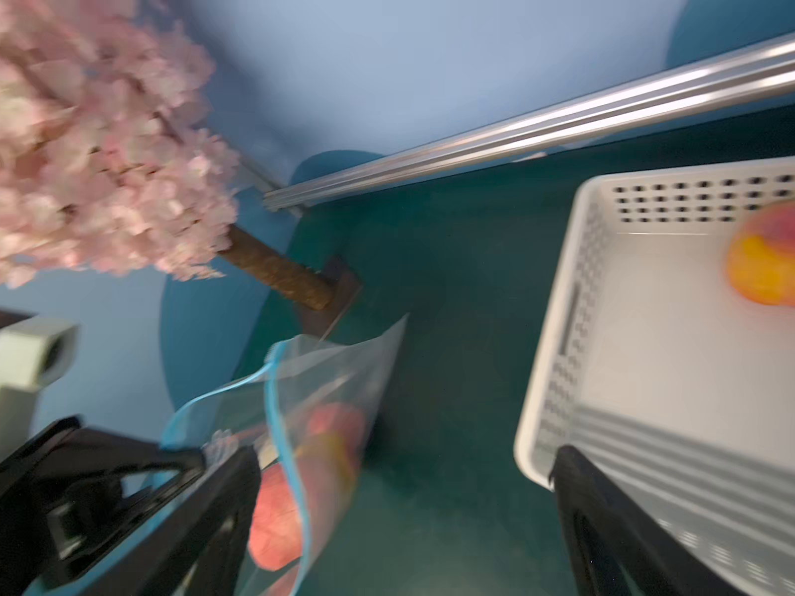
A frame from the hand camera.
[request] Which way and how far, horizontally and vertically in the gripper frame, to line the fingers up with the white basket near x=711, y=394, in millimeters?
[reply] Shift 247 mm to the right and 106 mm down.
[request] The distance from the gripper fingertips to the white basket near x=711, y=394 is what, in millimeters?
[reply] The white basket near x=711, y=394 is 303 mm away.
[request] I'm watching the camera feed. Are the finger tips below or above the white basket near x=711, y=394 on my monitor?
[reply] In the picture, the finger tips are below the white basket near x=711, y=394.
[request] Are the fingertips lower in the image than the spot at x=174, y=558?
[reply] No.
